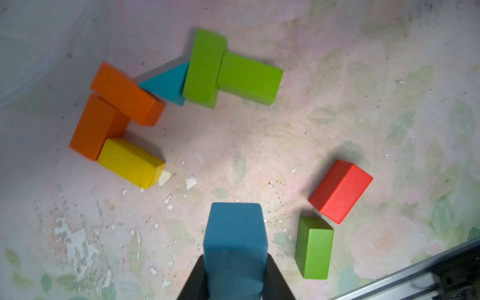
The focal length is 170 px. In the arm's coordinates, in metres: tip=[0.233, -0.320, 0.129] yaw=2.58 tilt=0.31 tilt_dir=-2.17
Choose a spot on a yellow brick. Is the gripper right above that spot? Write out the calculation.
Yellow brick: at (122, 157)
Spot straight below the gripper: (236, 252)
Gap right in the picture ≈ -0.117 m
Gap up in the picture ≈ 0.037 m
Picture right, in the arm's axes = (cos(yaw), sin(yaw)) = (cos(2.58), sin(2.58)) = (-0.846, 0.533)
Picture up, in the arm's axes = (-sin(yaw), cos(yaw)) = (-0.533, -0.846)
Move = gap right × picture right + gap up × picture up = -0.117 × (-0.846, 0.533) + 0.037 × (-0.533, -0.846) = (0.079, -0.094) m
New position = tip + move = (0.233, -0.320) + (0.079, -0.094) = (0.312, -0.414) m
Distance to move = √(0.079² + (-0.094)²) = 0.123 m
Lined up (within 0.02 m)? 0.123 ≥ 0.02, so no
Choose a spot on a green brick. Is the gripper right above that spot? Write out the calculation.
Green brick: at (250, 79)
Spot straight below the gripper: (236, 252)
Gap right in the picture ≈ 0.016 m
Gap up in the picture ≈ 0.109 m
Picture right, in the arm's axes = (cos(yaw), sin(yaw)) = (cos(2.58), sin(2.58)) = (-0.846, 0.533)
Picture up, in the arm's axes = (-sin(yaw), cos(yaw)) = (-0.533, -0.846)
Move = gap right × picture right + gap up × picture up = 0.016 × (-0.846, 0.533) + 0.109 × (-0.533, -0.846) = (-0.072, -0.084) m
New position = tip + move = (0.233, -0.320) + (-0.072, -0.084) = (0.161, -0.404) m
Distance to move = √((-0.072)² + (-0.084)²) = 0.111 m
Lined up (within 0.02 m)? 0.111 ≥ 0.02, so no
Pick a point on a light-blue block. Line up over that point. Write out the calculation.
Light-blue block: at (235, 243)
Spot straight below the gripper: (236, 252)
Gap right in the picture ≈ 0.000 m
Gap up in the picture ≈ 0.020 m
Picture right, in the arm's axes = (cos(yaw), sin(yaw)) = (cos(2.58), sin(2.58)) = (-0.846, 0.533)
Picture up, in the arm's axes = (-sin(yaw), cos(yaw)) = (-0.533, -0.846)
Move = gap right × picture right + gap up × picture up = 0.000 × (-0.846, 0.533) + 0.020 × (-0.533, -0.846) = (-0.011, -0.017) m
New position = tip + move = (0.233, -0.320) + (-0.011, -0.017) = (0.222, -0.337) m
Distance to move = √((-0.011)² + (-0.017)²) = 0.02025 m
Lined up before moving (within 0.02 m)? 0.02025 ≥ 0.02, so no
